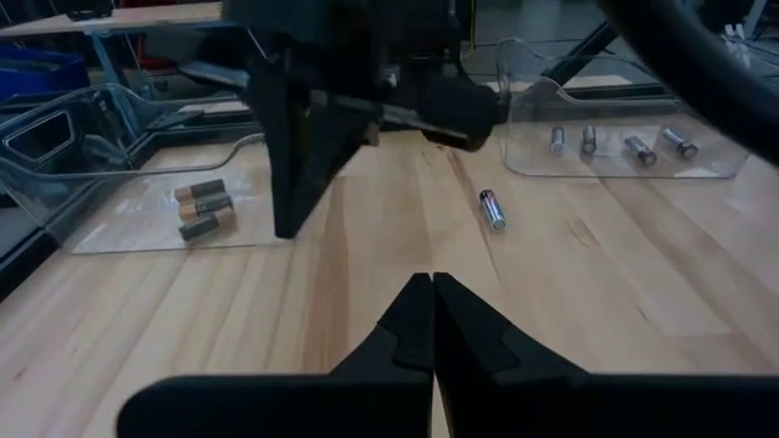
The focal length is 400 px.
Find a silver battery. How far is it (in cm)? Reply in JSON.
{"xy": [685, 147], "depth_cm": 43.0}
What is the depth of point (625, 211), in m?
0.358
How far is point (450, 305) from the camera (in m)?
0.083
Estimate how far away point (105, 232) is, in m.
0.372
